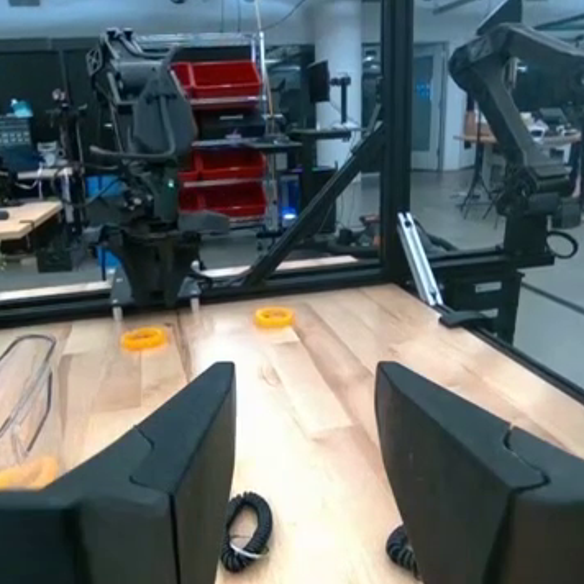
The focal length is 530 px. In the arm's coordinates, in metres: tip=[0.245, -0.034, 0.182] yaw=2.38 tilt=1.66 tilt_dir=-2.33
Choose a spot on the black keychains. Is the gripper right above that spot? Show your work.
Black keychains: pixel (248, 530)
Spot straight below the gripper: below the image
Gap right in the image ≈ -0.028 m
Gap up in the image ≈ 0.190 m
Image right, in the arm's axes = (cos(yaw), sin(yaw)) = (cos(2.38), sin(2.38)) = (-0.724, 0.690)
Image up, in the arm's axes = (-sin(yaw), cos(yaw)) = (-0.690, -0.724)
Move = gap right × image right + gap up × image up = -0.028 × (-0.724, 0.690) + 0.190 × (-0.690, -0.724) = (-0.111, -0.157) m
Target = tip + move = (0.245, -0.034) + (-0.111, -0.157) = (0.134, -0.191) m
Length of the move = √((-0.111)² + (-0.157)²) = 0.192 m
Lined up (within 0.02 m)? 0.192 ≥ 0.02, so no
